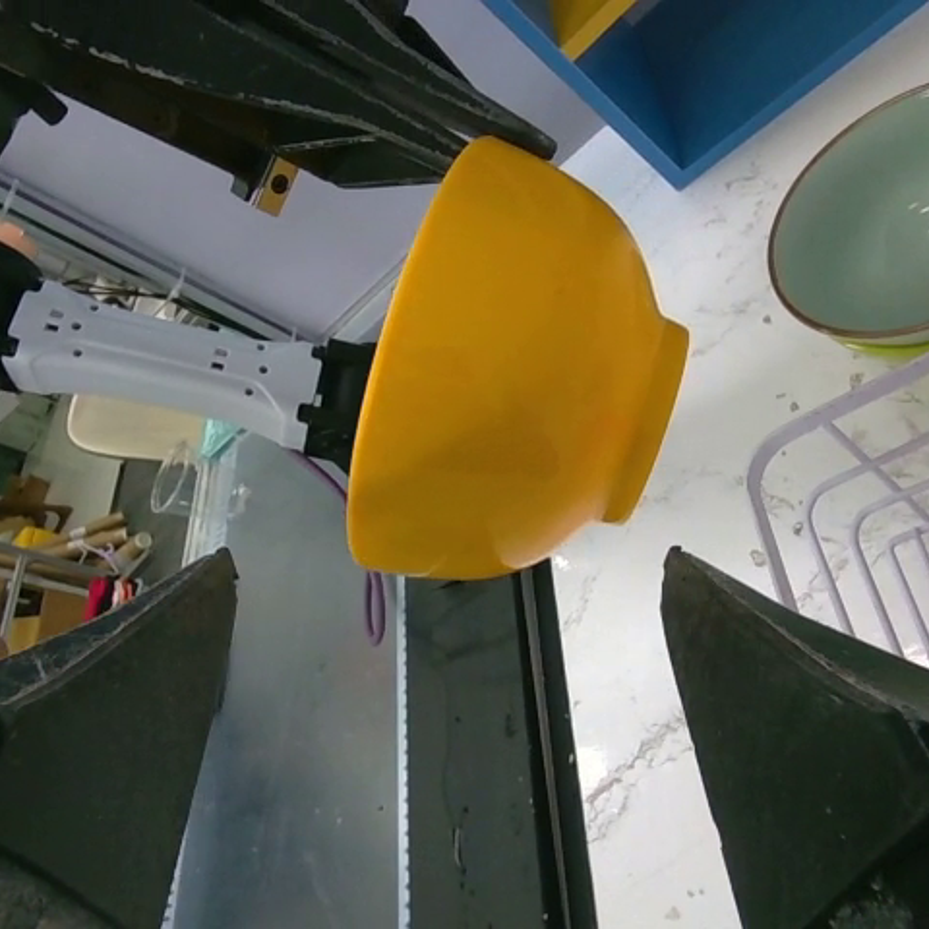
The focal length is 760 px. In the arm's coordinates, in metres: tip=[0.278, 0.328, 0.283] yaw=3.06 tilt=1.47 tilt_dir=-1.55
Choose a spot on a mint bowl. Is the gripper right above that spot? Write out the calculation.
Mint bowl: pixel (928, 223)
Spot straight below the gripper: (924, 759)
Error right in the picture: about 0.087 m
Error up in the picture: about 0.217 m
Picture right, in the arm's axes = (cos(yaw), sin(yaw)) = (cos(3.06), sin(3.06)) = (-0.997, 0.082)
Picture up, in the arm's axes = (-sin(yaw), cos(yaw)) = (-0.082, -0.997)
Move = error right * picture right + error up * picture up = 0.087 * (-0.997, 0.082) + 0.217 * (-0.082, -0.997) = (-0.105, -0.209) m
Target = tip + move = (0.278, 0.328) + (-0.105, -0.209) = (0.173, 0.119) m
Distance to move = sqrt((-0.105)^2 + (-0.209)^2) = 0.234 m
Lined up (within 0.02 m)? 0.234 >= 0.02, so no
